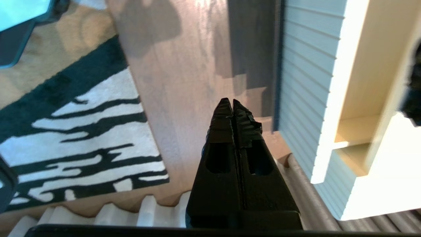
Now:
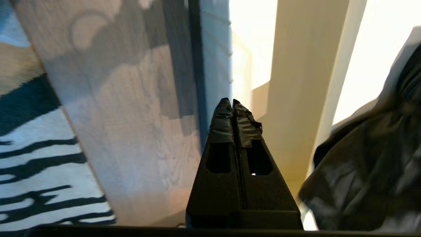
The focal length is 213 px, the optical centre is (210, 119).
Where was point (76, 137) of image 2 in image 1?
[139, 96]
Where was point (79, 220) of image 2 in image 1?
[139, 178]
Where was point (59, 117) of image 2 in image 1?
[127, 77]
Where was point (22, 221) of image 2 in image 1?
[93, 176]
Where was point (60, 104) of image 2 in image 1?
[128, 64]
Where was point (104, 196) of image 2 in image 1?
[160, 155]
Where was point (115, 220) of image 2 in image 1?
[168, 179]
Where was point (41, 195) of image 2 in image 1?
[109, 152]
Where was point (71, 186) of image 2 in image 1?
[133, 144]
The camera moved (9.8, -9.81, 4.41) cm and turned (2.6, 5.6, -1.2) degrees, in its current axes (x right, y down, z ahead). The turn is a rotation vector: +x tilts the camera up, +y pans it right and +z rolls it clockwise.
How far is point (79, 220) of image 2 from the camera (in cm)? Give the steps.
In image 1: (139, 178)
Lens distortion: small
With the camera's turn undone = (139, 178) rotated by (-2.6, -5.6, 1.2) degrees = (112, 189)
Disparity in x = 112 - 79 = 33 px
Pixels from centre = 112 - 210 = -98 px
Depth = (focal length · move right - pixels from centre · move ahead) / disparity = (213 · 9.8 - (-98) · 4.41) / 33 = (2087.4 - (-432.18)) / 33 = 2519.58 / 33 = 76.4 cm
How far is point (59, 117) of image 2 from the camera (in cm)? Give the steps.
In image 1: (127, 77)
Lens distortion: small
With the camera's turn undone = (127, 77) rotated by (-2.6, -5.6, 1.2) degrees = (104, 83)
Disparity in x = 104 - 59 = 45 px
Pixels from centre = 104 - 210 = -106 px
Depth = (focal length · move right - pixels from centre · move ahead) / disparity = (213 · 9.8 - (-106) · 4.41) / 45 = (2087.4 - (-467.46)) / 45 = 2554.86 / 45 = 56.8 cm
